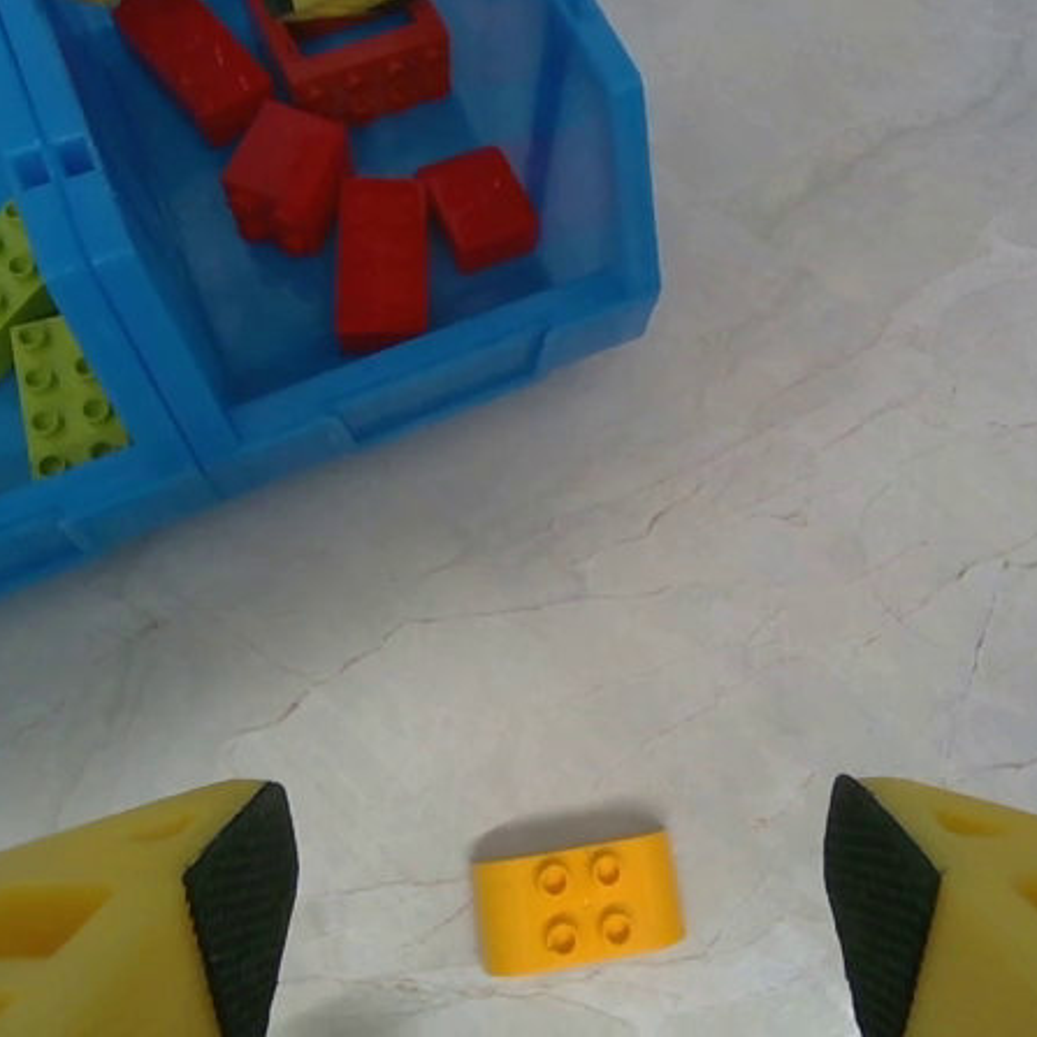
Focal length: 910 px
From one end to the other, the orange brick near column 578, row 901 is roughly 6.0 cm.
